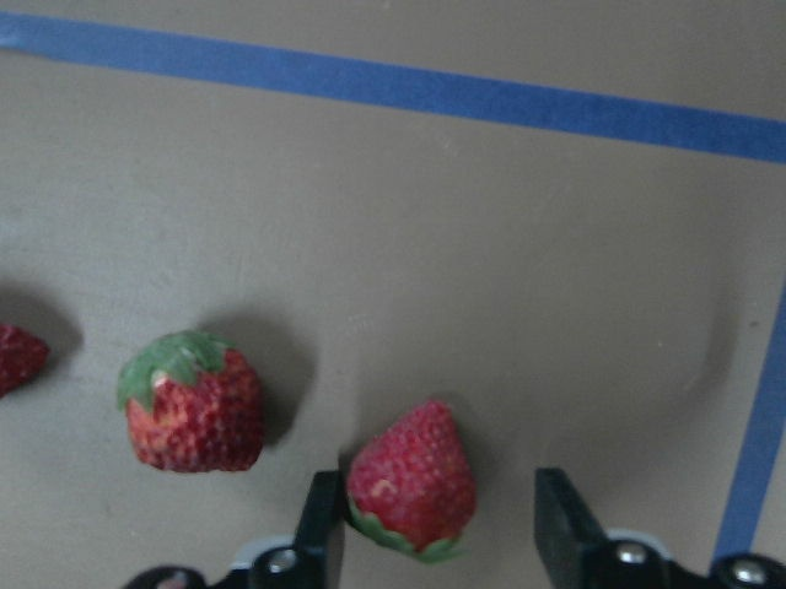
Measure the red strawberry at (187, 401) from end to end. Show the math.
Real size: about 3.1 cm
Edges: (119, 404), (262, 399)
Size in the image = sqrt((262 - 119)^2 + (404 - 399)^2) = 143 px
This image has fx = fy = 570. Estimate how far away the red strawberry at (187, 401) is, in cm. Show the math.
Depth = focal length * real size / size in the image = 570 * 3.1 / 143 = 12.4 cm
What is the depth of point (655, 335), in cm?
14.7
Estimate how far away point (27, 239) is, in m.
0.146
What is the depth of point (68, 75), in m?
0.139
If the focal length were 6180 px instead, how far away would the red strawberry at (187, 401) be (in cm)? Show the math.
Depth = focal length * real size / size in the image = 6180 * 3.1 / 143 = 134.0 cm
